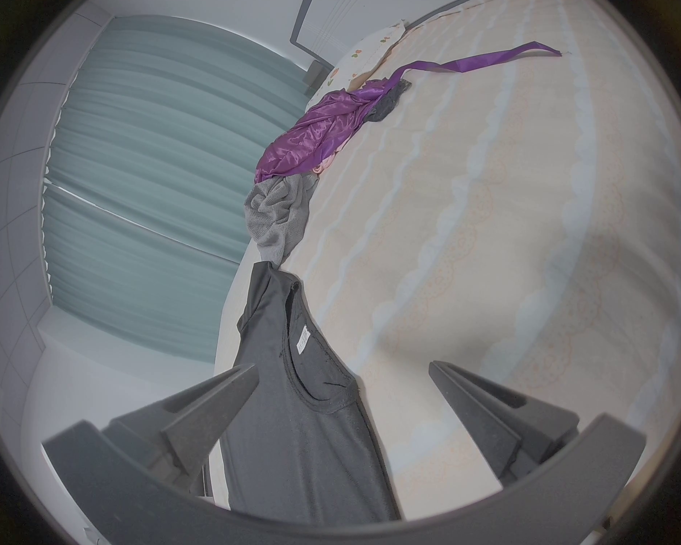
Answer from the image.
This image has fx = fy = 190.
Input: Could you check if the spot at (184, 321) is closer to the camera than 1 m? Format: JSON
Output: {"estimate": false}
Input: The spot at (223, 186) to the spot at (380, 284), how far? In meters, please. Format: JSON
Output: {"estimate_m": 1.613}
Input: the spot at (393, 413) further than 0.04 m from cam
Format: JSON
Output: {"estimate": true}
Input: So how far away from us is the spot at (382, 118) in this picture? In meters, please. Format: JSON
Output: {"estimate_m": 0.254}
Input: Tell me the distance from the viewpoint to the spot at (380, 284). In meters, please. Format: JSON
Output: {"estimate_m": 0.155}
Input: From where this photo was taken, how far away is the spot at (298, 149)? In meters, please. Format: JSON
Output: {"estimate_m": 0.372}
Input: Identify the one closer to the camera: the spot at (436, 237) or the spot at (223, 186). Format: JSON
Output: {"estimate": "spot at (436, 237)"}
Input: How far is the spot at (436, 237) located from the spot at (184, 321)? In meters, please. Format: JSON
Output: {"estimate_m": 2.464}
